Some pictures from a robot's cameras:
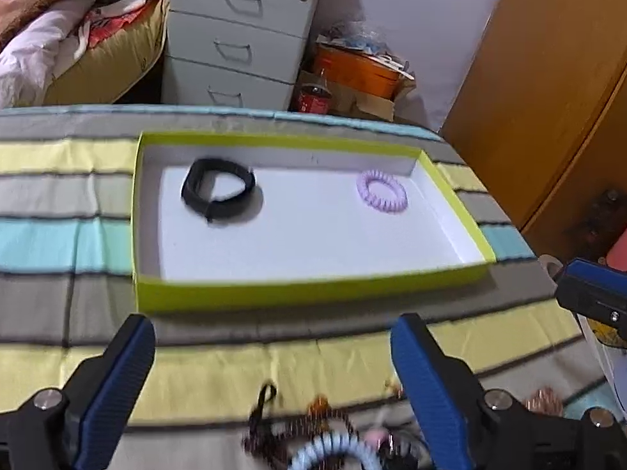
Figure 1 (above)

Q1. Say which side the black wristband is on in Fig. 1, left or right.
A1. Left

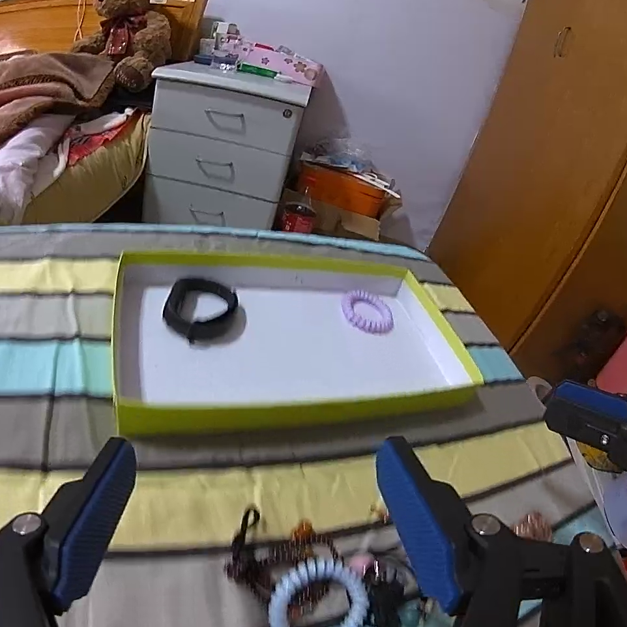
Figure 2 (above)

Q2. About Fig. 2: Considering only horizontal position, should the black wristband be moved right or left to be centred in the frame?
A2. Right

